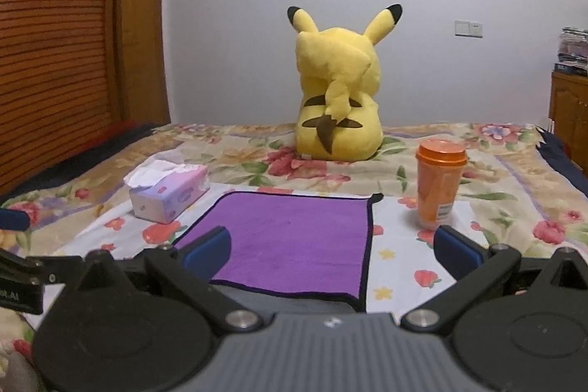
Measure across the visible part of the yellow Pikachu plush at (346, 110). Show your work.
Physical size: about 34.2 cm
Edges: (345, 29), (348, 161)
Apparent size = sqrt((348 - 345)^2 + (161 - 29)^2) = 132 px
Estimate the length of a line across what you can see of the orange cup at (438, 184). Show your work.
Physical size: about 6.2 cm
Edges: (417, 178), (457, 190)
Apparent size = sqrt((457 - 417)^2 + (190 - 178)^2) = 42 px
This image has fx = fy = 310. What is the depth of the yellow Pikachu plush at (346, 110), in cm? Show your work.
Distance from the camera = focal length * physical size / apparent size = 310 * 34.2 / 132 = 80.3 cm
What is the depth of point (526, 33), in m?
1.424
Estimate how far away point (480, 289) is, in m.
0.065
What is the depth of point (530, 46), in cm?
144.4
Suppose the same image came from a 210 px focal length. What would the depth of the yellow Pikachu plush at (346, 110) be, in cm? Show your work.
Distance from the camera = focal length * physical size / apparent size = 210 * 34.2 / 132 = 54.4 cm
